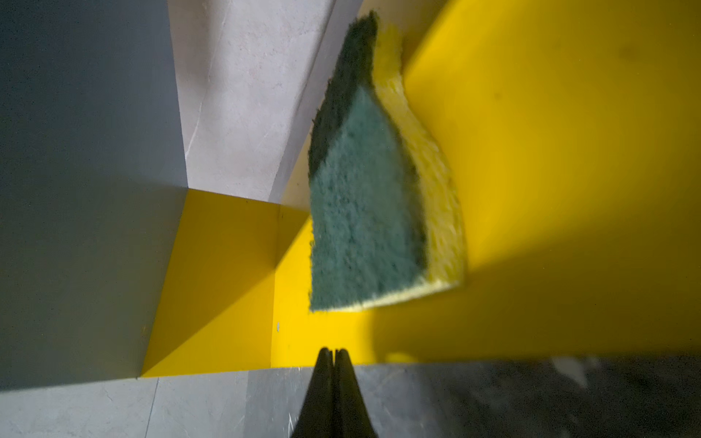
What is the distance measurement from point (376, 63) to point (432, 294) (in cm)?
8.3

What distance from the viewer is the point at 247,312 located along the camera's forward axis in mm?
280

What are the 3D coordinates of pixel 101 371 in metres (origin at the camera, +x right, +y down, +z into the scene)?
(-0.143, 0.086, 0.148)

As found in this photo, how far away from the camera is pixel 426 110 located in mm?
88

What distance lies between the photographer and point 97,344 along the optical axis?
0.139 metres

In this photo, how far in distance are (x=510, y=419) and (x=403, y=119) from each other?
84mm

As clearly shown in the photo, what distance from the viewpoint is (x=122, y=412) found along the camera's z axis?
0.495m

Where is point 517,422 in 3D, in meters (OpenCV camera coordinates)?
(0.044, 0.047, 0.060)

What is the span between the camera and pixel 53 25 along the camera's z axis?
0.084 metres

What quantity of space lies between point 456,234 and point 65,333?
16.6 cm

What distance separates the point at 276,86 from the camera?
377 mm

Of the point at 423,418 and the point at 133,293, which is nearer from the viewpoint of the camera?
the point at 423,418

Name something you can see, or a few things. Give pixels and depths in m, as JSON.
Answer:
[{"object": "wavy dark-green sponge", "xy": [364, 211], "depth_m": 0.077}]

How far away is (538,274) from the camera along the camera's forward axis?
0.170 feet

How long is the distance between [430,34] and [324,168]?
6.3 cm

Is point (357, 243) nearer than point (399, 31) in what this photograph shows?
Yes

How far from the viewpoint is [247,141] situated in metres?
0.465

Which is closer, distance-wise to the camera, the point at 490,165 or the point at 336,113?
the point at 490,165
